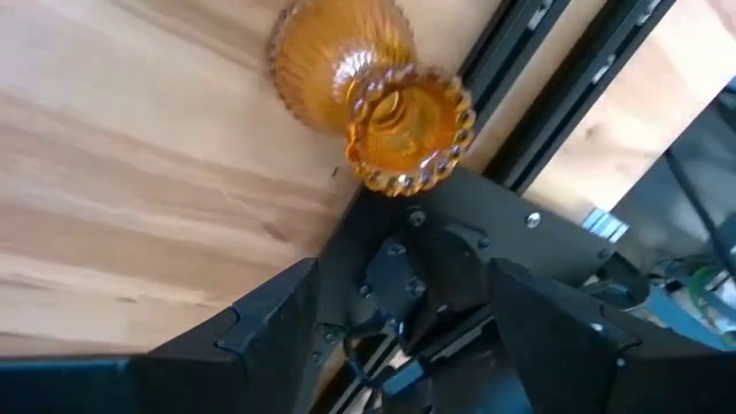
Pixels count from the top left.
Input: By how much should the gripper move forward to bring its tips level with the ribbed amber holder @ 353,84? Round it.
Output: Estimated 0.05m.
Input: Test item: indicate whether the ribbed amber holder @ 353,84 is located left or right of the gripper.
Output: It's left for the ribbed amber holder @ 353,84.
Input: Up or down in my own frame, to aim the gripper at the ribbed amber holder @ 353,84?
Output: It's up in the gripper's frame.
